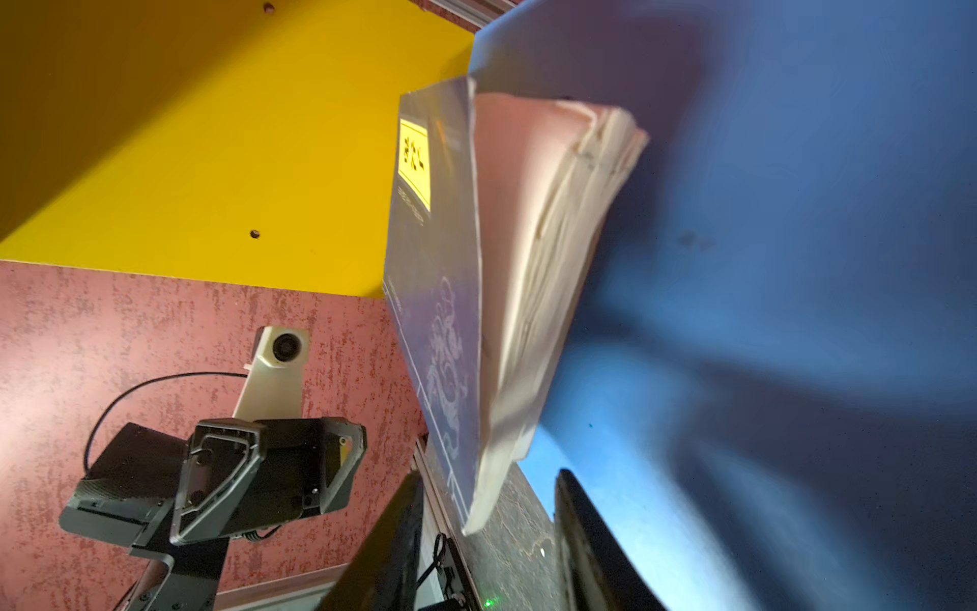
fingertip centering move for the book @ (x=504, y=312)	right: 0.7 centimetres, up: 4.6 centimetres
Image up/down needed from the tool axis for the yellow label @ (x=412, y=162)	up
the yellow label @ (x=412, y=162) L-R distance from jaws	left: 2.6 centimetres
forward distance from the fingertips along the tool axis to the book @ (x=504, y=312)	1.2 centimetres
